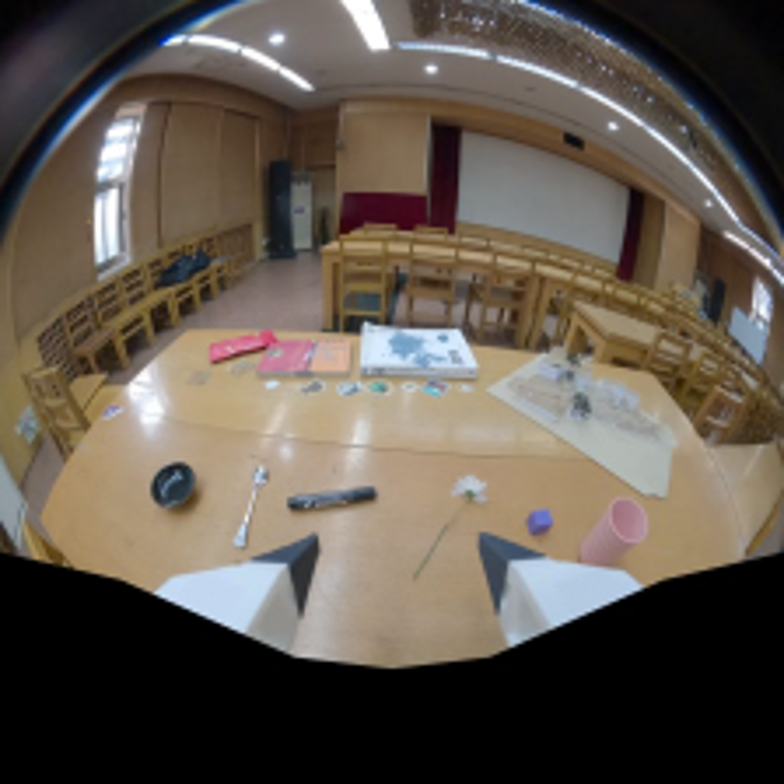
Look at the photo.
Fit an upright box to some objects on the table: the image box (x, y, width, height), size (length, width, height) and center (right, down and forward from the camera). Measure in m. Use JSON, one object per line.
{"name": "purple cube", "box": [528, 508, 25, 28], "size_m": [0.037, 0.028, 0.024], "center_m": [0.231, 0.206, 0.404]}
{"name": "black bowl", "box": [150, 462, 46, 46], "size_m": [0.090, 0.084, 0.025], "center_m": [-0.374, 0.161, 0.406]}
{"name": "black marker", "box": [287, 486, 91, 25], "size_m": [0.130, 0.021, 0.018], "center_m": [-0.091, 0.163, 0.436]}

